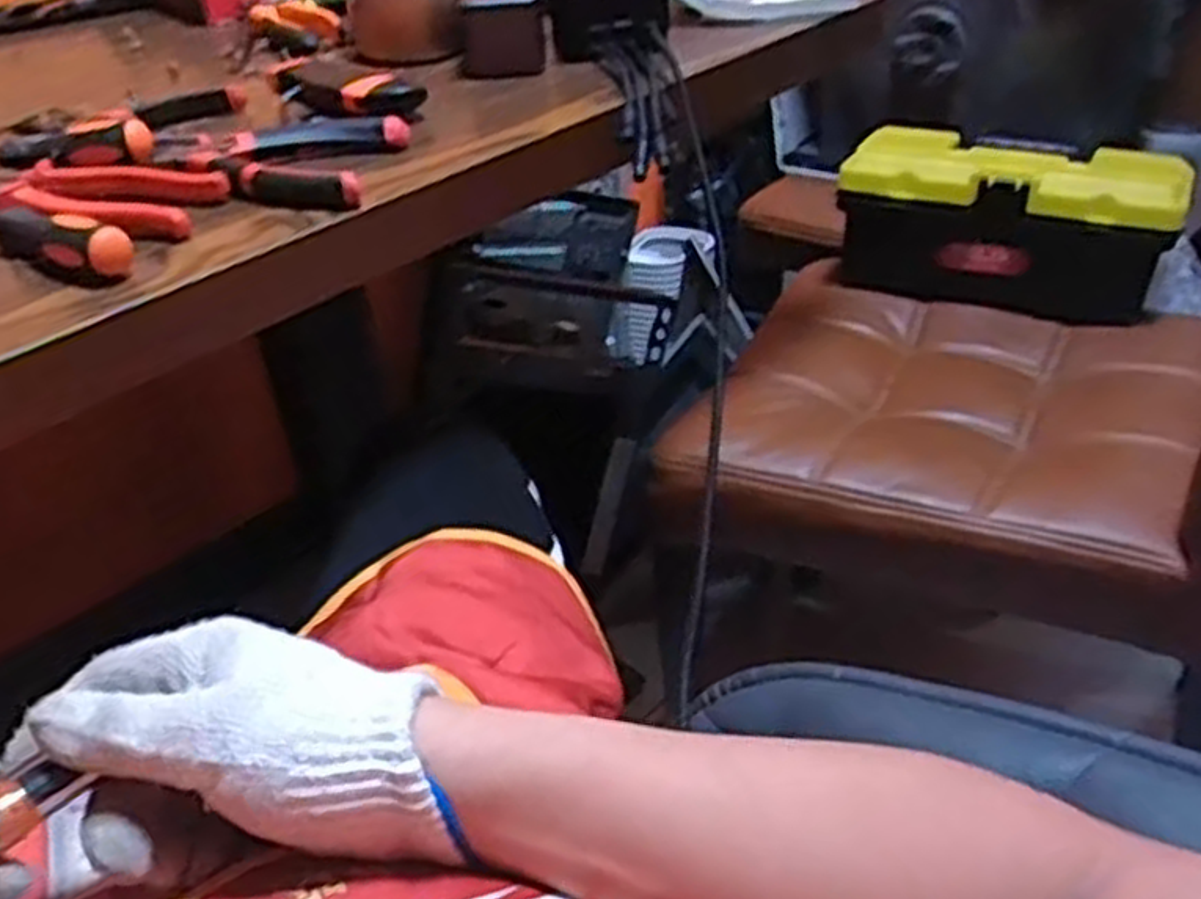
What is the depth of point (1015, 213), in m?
0.977
